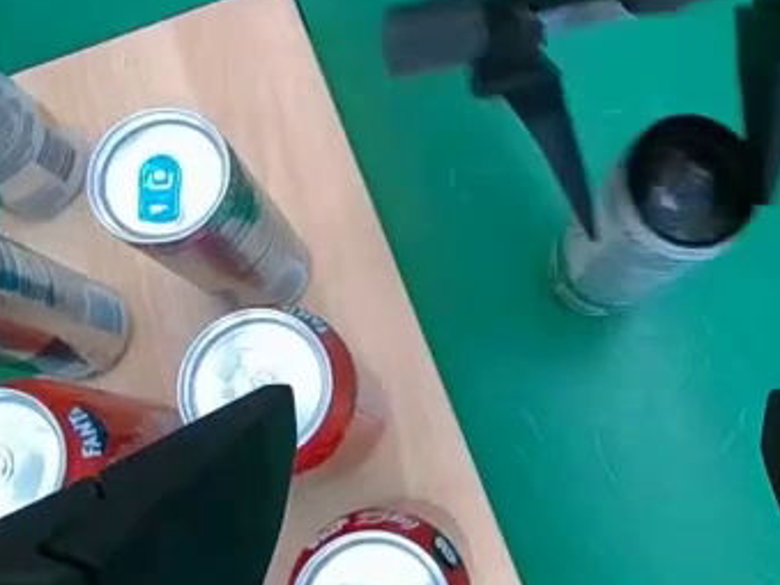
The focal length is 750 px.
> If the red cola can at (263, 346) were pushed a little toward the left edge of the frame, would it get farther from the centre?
yes
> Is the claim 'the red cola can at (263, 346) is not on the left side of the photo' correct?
no
